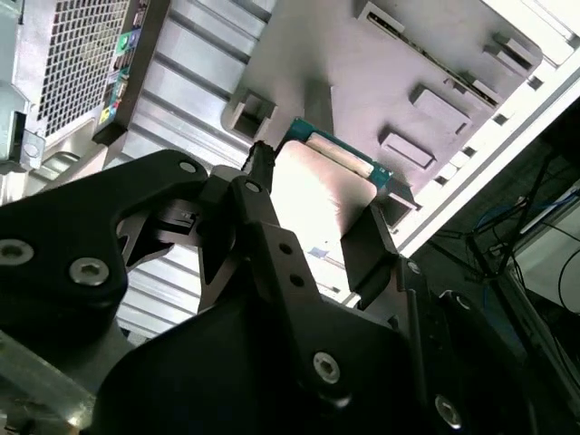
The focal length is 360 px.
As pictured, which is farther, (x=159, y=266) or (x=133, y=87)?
(x=159, y=266)

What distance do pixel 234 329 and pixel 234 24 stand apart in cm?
30.6

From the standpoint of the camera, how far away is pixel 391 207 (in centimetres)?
38.2

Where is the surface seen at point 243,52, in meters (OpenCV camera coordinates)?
(-0.041, -0.147, 0.323)

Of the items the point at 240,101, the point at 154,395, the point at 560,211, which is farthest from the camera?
the point at 560,211

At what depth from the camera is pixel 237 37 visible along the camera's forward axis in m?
0.317

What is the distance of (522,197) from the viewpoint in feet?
4.328

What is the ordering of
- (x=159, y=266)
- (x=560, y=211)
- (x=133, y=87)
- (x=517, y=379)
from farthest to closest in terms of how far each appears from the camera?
(x=560, y=211)
(x=159, y=266)
(x=133, y=87)
(x=517, y=379)

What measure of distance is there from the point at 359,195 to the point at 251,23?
234mm

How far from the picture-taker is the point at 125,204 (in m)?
0.084

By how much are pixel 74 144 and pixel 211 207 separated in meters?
0.247

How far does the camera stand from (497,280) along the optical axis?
1.092m

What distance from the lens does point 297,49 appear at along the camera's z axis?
0.313m

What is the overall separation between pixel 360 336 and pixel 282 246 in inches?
1.12

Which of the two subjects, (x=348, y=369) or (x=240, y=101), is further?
(x=240, y=101)

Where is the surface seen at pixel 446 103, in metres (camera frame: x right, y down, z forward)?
(0.141, -0.099, 0.318)

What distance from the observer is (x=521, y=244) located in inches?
51.08

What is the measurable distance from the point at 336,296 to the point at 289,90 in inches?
11.32

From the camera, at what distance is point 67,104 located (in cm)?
24.5

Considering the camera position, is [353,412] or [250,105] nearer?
[353,412]

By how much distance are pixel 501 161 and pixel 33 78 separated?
39.7cm

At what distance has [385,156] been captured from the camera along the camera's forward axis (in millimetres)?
365

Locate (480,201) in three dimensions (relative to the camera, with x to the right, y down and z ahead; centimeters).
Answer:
(72.6, -4.9, 135.0)
